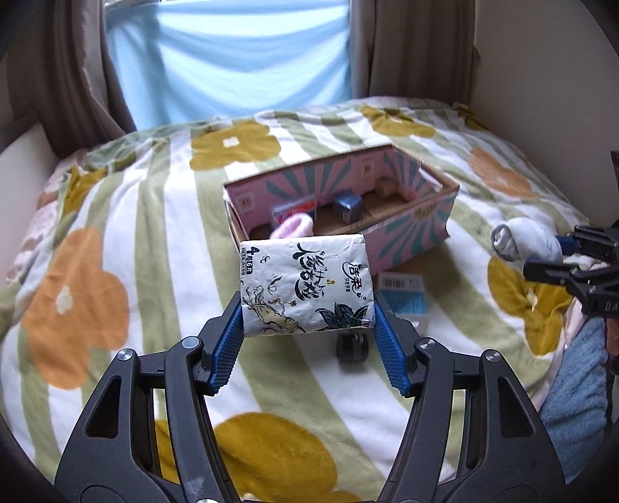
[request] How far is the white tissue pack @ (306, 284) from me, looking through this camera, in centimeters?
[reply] Around 10.5 centimeters.
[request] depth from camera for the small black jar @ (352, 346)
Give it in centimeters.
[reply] Around 24.9 centimeters.
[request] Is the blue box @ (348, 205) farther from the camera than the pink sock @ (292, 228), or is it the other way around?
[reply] The blue box.
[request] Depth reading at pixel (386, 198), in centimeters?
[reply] Around 44.5 centimeters.
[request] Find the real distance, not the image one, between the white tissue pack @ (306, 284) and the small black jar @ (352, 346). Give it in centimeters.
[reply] Around 18.5 centimeters.
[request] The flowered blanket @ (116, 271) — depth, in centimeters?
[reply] Around 28.7 centimeters.
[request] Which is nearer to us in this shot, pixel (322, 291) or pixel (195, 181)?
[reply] Pixel (322, 291).
